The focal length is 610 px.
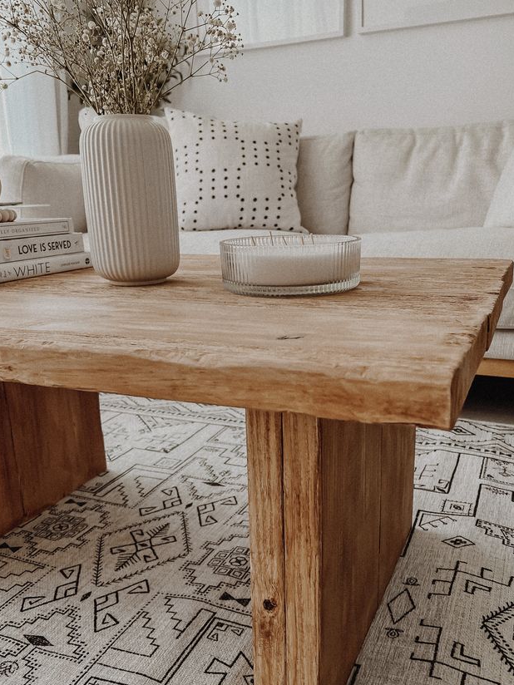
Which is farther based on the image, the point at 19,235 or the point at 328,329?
the point at 19,235

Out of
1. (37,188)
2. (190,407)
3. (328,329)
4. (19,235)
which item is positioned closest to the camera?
(328,329)

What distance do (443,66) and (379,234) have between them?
3.43ft

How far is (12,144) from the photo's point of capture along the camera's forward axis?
2765 millimetres

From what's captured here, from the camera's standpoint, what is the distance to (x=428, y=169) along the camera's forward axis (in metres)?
2.20

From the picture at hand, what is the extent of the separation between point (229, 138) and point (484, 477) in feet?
5.04

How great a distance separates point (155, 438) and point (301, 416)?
39.3 inches

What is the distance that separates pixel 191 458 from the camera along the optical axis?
1400 mm

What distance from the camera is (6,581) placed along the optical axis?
0.95 m

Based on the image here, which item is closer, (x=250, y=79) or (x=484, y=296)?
(x=484, y=296)

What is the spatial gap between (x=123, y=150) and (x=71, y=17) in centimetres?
19

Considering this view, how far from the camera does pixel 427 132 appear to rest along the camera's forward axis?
2265mm

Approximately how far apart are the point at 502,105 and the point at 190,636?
2.32m

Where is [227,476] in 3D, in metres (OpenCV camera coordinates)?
(-0.06, 0.29, 1.30)

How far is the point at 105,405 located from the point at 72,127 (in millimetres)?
1929

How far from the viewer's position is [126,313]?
0.73 metres

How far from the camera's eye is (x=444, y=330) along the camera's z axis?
0.58 meters

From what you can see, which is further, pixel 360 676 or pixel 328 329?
pixel 360 676

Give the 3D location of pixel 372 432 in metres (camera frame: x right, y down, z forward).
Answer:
(0.14, 0.11, 0.76)

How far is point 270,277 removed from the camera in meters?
0.79

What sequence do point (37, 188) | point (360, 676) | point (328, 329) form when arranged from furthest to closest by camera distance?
point (37, 188) > point (360, 676) > point (328, 329)

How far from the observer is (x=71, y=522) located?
1.13 metres

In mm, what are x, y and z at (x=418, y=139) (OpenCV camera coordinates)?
(601, -754, 2265)
